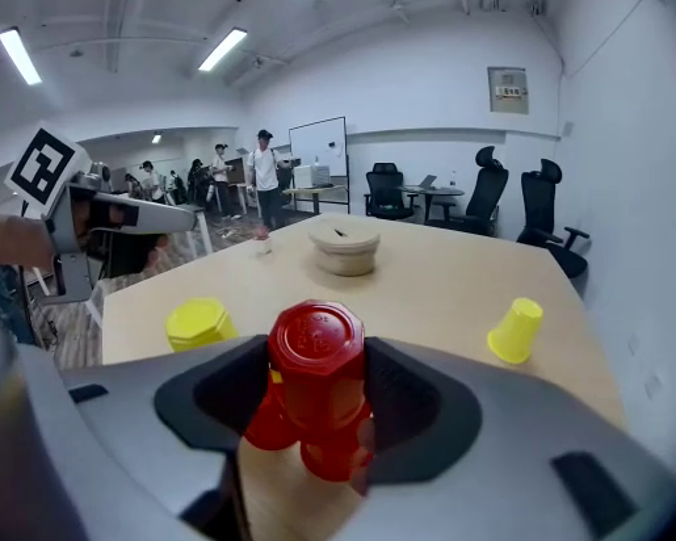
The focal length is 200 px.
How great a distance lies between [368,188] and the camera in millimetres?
2900

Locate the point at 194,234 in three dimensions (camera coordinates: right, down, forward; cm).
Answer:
(-260.8, -60.1, 303.0)

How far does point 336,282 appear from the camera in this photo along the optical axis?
440mm

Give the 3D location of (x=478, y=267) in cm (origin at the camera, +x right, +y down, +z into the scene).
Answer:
(37.5, 0.1, 48.1)

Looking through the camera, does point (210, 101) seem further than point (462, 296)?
Yes

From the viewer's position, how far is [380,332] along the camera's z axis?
1.039 feet

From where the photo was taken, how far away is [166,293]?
0.377 m

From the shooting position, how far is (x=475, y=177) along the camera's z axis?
203.3 cm

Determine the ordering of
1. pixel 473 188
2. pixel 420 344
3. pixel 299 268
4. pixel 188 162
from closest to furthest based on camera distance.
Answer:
pixel 420 344, pixel 299 268, pixel 473 188, pixel 188 162

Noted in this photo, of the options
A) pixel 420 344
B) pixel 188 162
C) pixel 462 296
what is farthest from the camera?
pixel 188 162

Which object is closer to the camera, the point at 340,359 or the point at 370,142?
the point at 340,359

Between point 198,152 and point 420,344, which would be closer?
point 420,344

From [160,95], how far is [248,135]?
214.3cm

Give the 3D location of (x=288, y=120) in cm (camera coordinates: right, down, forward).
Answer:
(-89.0, -279.4, 297.5)

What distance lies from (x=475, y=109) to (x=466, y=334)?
267.6 cm

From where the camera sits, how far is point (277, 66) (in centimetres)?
247.9

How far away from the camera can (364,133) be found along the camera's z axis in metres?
2.455

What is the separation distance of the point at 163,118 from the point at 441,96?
4.632 metres

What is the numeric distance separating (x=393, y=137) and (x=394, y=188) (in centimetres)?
75.3

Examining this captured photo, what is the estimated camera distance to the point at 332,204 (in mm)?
3246

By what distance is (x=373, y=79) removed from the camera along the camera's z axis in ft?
6.449

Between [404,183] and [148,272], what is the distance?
3625 mm

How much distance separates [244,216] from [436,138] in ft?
12.927
